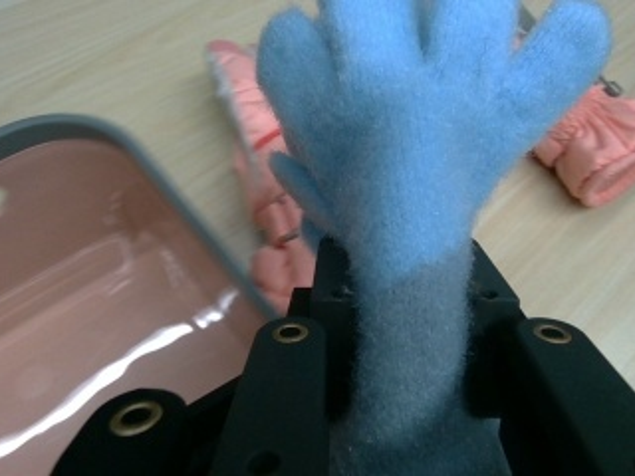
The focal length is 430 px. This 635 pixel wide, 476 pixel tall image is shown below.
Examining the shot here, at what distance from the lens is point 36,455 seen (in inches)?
8.38

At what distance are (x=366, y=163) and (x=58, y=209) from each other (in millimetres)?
193

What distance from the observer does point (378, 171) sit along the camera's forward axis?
0.082 meters

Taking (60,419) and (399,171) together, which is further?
(60,419)

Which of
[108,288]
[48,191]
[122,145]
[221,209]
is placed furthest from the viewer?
[221,209]

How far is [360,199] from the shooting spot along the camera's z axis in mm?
84

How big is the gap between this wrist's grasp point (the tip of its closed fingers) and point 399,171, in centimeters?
3.8

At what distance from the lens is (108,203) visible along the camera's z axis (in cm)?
23.2

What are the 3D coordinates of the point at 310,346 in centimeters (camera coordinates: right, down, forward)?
(-0.1, 1.7, 7.0)

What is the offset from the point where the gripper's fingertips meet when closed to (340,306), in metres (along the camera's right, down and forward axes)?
(-0.016, 0.005, -0.033)

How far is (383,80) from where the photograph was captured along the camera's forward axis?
8.6 cm

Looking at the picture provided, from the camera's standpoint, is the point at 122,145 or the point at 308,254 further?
the point at 308,254

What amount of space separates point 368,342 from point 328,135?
0.142 feet

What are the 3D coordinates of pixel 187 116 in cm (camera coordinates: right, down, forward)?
(-8.9, -8.5, 30.8)

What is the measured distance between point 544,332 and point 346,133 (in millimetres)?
53

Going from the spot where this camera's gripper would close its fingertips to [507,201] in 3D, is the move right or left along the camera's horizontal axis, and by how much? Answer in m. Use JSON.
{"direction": "right", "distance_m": 0.110}

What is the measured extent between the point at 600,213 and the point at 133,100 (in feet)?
1.105

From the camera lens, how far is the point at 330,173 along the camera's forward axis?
0.309 feet

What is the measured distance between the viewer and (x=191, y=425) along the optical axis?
0.065 m

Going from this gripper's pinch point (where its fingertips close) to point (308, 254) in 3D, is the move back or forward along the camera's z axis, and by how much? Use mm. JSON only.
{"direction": "forward", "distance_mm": 100}

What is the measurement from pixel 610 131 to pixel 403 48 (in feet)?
0.785

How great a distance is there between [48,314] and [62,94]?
0.161 m

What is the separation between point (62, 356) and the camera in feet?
0.760

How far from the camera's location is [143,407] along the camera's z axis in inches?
2.49

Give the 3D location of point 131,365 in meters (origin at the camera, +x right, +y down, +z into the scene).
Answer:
(-0.094, 0.066, 0.230)

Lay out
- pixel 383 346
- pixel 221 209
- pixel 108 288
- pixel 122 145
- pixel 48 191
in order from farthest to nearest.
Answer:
pixel 221 209 → pixel 108 288 → pixel 48 191 → pixel 122 145 → pixel 383 346

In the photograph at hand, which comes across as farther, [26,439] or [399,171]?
[26,439]
